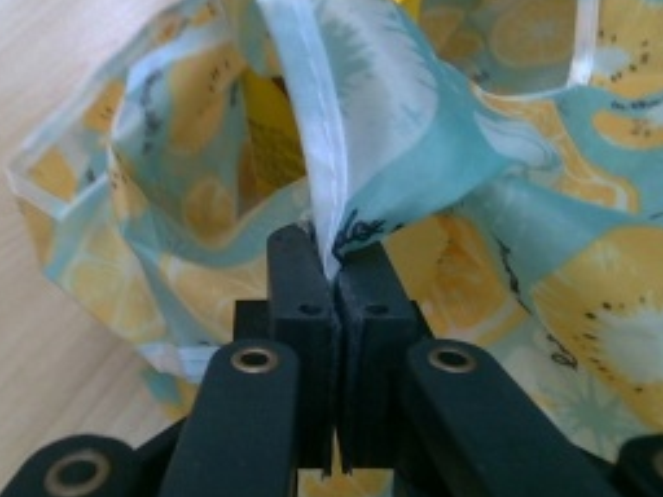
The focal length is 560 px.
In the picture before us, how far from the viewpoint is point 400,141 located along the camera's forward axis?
99 mm

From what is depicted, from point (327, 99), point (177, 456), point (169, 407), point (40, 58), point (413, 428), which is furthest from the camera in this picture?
point (40, 58)

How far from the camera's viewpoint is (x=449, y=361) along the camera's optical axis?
0.076 metres

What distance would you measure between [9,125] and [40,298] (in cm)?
12.5

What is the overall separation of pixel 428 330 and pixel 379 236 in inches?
0.91

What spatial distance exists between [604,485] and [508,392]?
1.5cm

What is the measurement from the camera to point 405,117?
0.326 feet

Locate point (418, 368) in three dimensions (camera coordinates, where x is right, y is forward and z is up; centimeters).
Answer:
(1.0, 7.2, -1.5)

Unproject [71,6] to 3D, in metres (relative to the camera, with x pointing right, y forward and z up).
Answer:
(-0.181, 0.368, 0.169)

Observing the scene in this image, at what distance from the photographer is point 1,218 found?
273mm

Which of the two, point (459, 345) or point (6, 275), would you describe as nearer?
point (459, 345)

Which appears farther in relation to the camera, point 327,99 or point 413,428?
point 327,99

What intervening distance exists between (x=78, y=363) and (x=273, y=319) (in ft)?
0.612

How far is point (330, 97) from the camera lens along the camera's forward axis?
0.324 ft

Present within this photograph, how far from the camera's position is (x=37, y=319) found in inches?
9.55

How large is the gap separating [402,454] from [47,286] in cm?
22.4

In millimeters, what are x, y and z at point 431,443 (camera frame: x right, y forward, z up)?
(11, 67, -23)

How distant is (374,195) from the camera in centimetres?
9.9

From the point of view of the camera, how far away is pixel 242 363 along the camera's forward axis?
7.3 cm

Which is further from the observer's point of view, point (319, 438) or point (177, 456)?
point (319, 438)

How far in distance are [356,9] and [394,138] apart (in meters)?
0.025

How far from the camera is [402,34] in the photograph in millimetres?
104

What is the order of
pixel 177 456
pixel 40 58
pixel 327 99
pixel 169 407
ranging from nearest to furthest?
pixel 177 456 < pixel 327 99 < pixel 169 407 < pixel 40 58
